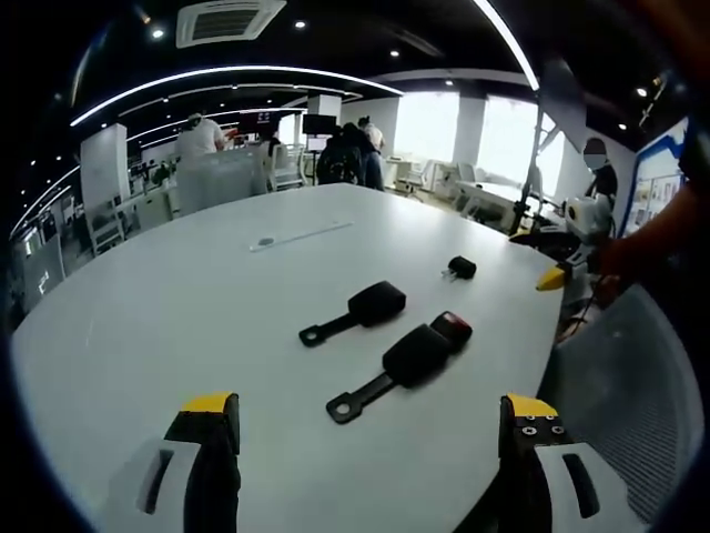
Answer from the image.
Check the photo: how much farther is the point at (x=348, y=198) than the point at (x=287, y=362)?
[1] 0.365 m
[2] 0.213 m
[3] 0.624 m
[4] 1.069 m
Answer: 3
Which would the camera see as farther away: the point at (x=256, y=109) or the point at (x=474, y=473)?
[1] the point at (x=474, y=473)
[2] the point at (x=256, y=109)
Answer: 2
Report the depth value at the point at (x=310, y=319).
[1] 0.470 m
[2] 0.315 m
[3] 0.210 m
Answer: 2
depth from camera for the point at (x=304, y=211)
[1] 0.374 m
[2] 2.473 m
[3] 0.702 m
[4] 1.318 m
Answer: 3
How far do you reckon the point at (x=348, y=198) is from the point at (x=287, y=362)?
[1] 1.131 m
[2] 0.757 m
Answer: 2
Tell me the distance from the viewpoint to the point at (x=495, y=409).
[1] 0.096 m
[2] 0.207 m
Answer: 2
